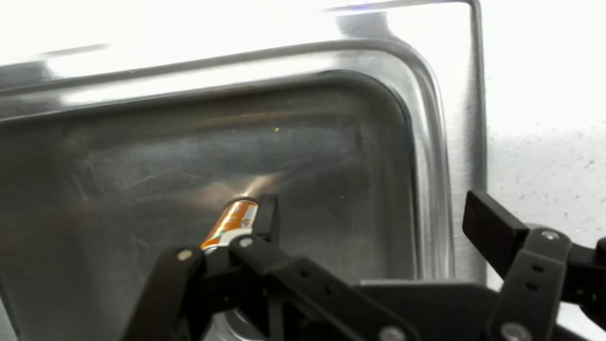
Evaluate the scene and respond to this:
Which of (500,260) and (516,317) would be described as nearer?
(516,317)

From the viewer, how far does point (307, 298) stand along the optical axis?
3.29 inches

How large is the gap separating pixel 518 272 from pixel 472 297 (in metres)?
0.014

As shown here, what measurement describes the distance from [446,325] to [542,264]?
0.115 feet

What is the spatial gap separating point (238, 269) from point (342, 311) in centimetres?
4.6

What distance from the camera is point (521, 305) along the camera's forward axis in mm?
79

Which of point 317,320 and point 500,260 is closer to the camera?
point 317,320

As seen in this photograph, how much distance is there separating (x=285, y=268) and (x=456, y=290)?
47 mm

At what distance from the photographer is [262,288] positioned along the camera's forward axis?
10.2 cm

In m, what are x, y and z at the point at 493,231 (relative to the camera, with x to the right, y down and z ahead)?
(0.074, 0.024, 0.136)

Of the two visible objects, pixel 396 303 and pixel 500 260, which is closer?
pixel 396 303

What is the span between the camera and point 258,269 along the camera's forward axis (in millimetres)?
101

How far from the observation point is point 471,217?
154 mm

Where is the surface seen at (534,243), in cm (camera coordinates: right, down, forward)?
(7.5, 2.3, 11.3)

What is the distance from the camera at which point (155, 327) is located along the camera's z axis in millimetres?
81

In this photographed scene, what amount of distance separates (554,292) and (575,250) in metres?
0.044

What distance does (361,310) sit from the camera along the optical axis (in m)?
0.077

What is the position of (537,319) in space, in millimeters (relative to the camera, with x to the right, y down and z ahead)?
(49, 32, 74)

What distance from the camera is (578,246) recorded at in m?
0.119

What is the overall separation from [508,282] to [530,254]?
0.018 m

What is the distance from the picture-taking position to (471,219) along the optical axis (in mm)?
155
